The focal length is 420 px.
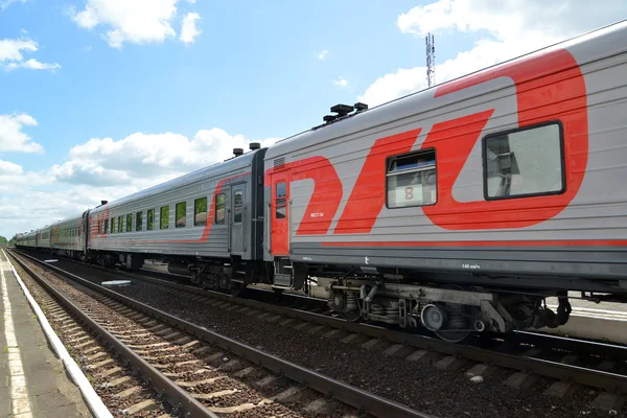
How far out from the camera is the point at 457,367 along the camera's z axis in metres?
5.13

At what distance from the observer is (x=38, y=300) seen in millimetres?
12500

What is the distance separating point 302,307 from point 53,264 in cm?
2740

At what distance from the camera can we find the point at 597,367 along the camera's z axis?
4.89 meters

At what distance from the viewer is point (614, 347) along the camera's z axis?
16.7 ft

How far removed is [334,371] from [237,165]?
620 cm

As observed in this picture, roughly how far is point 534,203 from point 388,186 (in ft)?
6.44

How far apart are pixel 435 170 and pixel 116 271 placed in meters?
19.8

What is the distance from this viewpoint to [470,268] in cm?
471

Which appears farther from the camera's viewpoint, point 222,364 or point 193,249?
point 193,249

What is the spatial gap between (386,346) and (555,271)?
2.82 m

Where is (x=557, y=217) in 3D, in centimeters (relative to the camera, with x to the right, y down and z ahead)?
(234, 9, 404)

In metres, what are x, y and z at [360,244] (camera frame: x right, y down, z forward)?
(0.68, 0.51, 6.16)

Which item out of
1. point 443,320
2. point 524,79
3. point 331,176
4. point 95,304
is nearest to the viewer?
point 524,79

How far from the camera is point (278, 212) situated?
27.1 feet

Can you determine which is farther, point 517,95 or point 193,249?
point 193,249

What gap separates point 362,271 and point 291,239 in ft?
5.76

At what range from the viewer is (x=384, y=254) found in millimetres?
5770

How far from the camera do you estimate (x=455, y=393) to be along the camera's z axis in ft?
14.6

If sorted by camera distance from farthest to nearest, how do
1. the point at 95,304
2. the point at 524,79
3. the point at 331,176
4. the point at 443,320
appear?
the point at 95,304
the point at 331,176
the point at 443,320
the point at 524,79

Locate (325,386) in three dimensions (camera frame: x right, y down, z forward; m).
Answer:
(0.13, 1.92, 4.56)

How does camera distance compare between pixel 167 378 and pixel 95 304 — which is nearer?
pixel 167 378

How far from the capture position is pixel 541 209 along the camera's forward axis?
4.16 metres
